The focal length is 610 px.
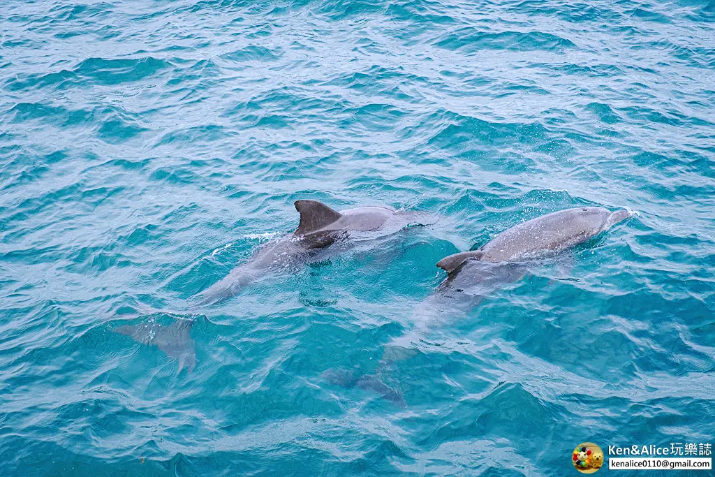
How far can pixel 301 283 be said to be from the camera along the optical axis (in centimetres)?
1139

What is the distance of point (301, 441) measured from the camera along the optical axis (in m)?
8.32

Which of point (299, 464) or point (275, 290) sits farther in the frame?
point (275, 290)

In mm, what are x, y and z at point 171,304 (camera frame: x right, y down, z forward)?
(-3332, 1188, 10977)

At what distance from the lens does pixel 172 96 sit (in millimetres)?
19344

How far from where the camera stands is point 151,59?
2120cm

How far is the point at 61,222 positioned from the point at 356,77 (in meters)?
9.97

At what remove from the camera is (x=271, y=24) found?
2348 centimetres

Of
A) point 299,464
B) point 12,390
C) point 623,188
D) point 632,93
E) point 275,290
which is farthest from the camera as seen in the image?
point 632,93

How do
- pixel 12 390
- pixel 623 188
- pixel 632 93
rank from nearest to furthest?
pixel 12 390
pixel 623 188
pixel 632 93

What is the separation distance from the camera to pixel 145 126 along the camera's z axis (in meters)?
17.7

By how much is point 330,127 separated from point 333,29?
730 cm

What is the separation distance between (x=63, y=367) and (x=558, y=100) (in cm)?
1414

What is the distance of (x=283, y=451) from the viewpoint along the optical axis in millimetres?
8195

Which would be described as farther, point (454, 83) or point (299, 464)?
point (454, 83)

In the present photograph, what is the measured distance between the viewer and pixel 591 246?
11758mm

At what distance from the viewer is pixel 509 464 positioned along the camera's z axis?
7797 millimetres

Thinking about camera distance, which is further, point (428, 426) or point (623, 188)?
point (623, 188)

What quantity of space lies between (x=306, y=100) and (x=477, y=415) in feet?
41.2

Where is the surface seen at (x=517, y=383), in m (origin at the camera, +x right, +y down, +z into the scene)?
(2.31, 2.10, 8.88)

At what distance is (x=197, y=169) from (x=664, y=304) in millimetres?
11072

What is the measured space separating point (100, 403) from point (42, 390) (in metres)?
1.09

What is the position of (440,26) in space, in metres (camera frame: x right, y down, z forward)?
(3.08, -7.84, 22.64)
